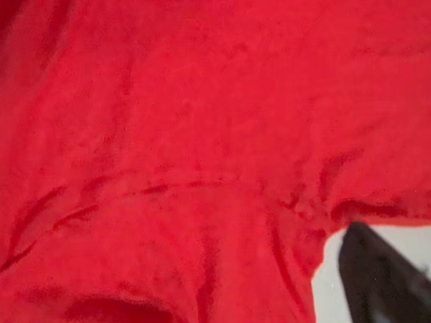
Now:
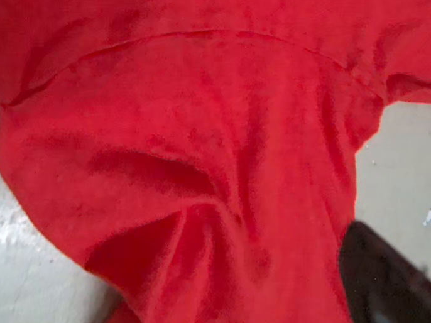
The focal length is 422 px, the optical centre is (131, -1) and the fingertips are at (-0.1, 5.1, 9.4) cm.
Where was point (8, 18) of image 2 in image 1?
out of view
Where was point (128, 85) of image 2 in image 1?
[97, 241]
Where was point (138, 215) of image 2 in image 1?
out of view
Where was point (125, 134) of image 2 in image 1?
[96, 283]
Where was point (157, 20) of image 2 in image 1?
[118, 183]
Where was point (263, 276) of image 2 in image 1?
out of view
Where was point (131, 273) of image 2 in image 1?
out of view
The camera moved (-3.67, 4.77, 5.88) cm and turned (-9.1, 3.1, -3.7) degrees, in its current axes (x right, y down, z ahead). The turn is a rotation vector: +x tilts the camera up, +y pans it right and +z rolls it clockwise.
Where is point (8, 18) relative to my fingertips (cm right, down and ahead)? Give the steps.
In image 1: out of view, so can't triangulate
Depth by eye ≈ 16.3 cm
Right of the camera = (x - centre x) · depth / focal length = (8 - 131) · 16.3 / 422 = -4.8 cm
Down from the camera = (y - centre y) · depth / focal length = (18 - (-1)) · 16.3 / 422 = 0.7 cm
From the fingertips = (right, down, depth) - fingertips = (-4.8, 0.7, 16.3) - (-0.1, 5.1, 9.4) = (-4.7, -4.4, 6.9) cm
Would the fingertips close on that exact spot? no
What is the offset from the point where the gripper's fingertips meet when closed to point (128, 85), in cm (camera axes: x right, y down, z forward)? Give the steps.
In image 1: (97, 241)
Lens distortion: small, but non-square pixels can throw off triangulation
Depth by eye ≈ 18.3 cm
Right of the camera ≈ -0.1 cm
Down from the camera ≈ 3.5 cm
From the fingertips = (right, down, depth) - fingertips = (-0.1, 3.5, 18.3) - (-0.1, 5.1, 9.4) = (0.0, -1.6, 8.9) cm
Would the fingertips close on that exact spot? no
